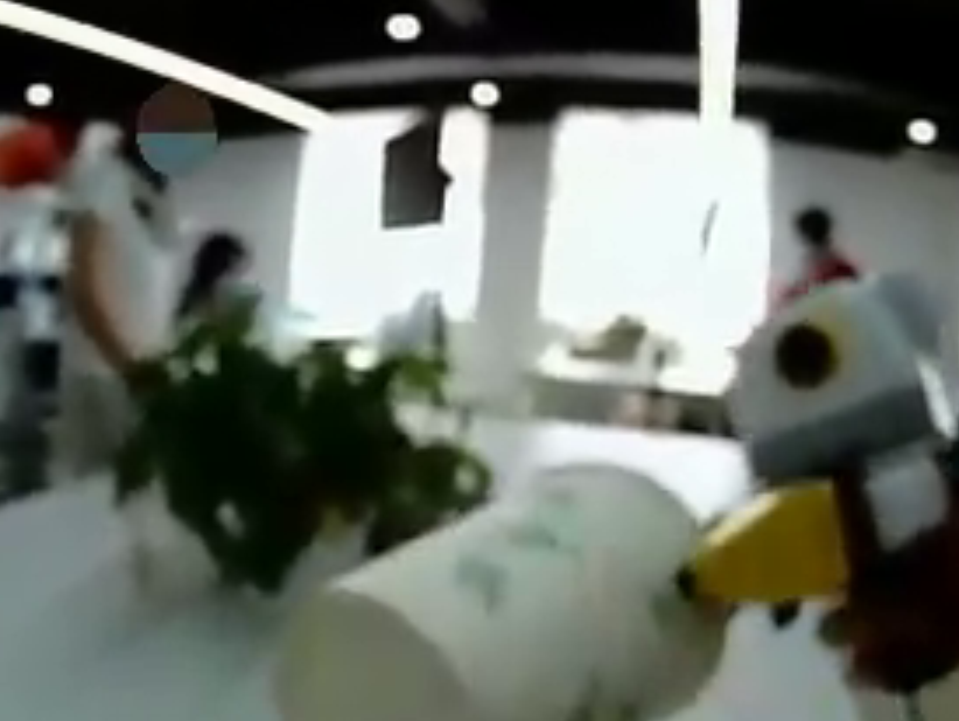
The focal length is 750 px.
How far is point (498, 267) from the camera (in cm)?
530.3
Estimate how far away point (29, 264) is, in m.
4.53
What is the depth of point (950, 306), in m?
4.48
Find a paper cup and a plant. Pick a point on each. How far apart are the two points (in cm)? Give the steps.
Paper cup: at (460, 677), depth ≈ 11.3 cm
Plant: at (264, 449), depth ≈ 64.7 cm
Difference in the image plane ≈ 20.5 cm
Depth difference = 64.7 - 11.3 = 53.4 cm
Straight-line distance = sqrt(difference in the image plane^2 + depth difference^2) = sqrt(20.5^2 + 53.4^2) = 57.2 cm
